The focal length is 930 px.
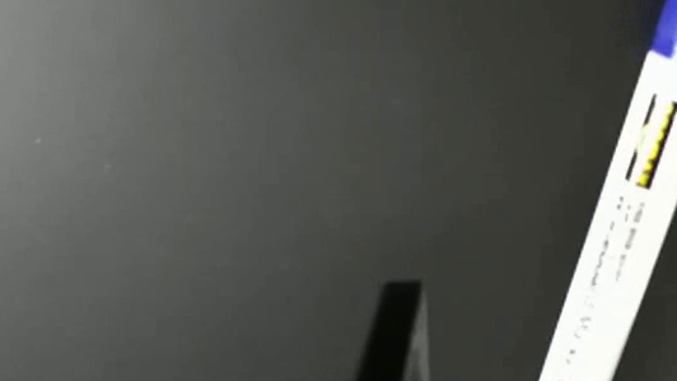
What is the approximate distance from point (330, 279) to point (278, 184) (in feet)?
0.082

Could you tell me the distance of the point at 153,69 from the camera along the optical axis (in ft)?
0.655

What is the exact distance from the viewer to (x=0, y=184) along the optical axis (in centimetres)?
21.1

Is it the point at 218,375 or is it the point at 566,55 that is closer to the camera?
the point at 566,55

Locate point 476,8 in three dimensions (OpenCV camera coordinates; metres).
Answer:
(0.028, -0.037, 0.189)

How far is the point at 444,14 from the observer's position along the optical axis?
0.625 feet

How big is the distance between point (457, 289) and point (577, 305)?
0.094 feet

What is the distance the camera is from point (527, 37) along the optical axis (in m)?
0.191

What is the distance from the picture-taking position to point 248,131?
0.203 metres

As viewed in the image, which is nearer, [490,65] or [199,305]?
[490,65]

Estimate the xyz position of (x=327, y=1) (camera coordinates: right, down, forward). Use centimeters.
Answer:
(-0.2, -3.8, 19.2)

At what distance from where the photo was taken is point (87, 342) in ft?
0.732

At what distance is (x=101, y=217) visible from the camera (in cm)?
21.2

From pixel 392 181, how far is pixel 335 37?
1.30 inches

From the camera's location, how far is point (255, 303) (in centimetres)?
21.7

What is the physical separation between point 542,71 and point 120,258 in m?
0.100

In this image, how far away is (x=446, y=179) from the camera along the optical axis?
0.203 metres

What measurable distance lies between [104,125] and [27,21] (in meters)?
0.024

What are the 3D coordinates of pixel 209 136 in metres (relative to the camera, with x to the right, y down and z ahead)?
(-0.026, -0.011, 0.204)
